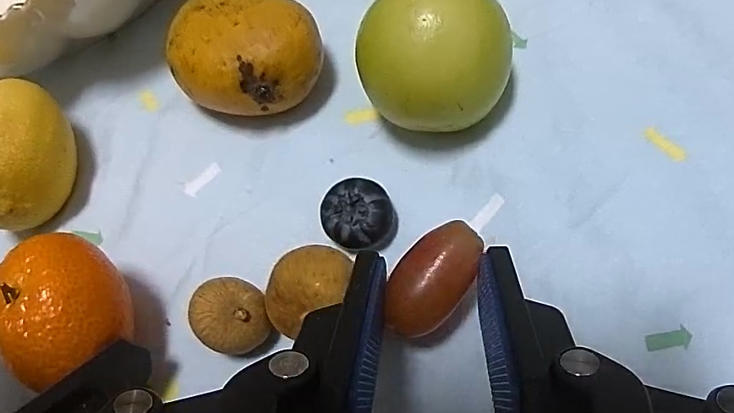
The red grape tomato near (432, 290) has a width of 1.7 centimeters.
From one end to the other, the red grape tomato near (432, 290) is roughly 3.0 centimeters.
The estimated depth of the red grape tomato near (432, 290) from the camera is 11.2 centimeters.
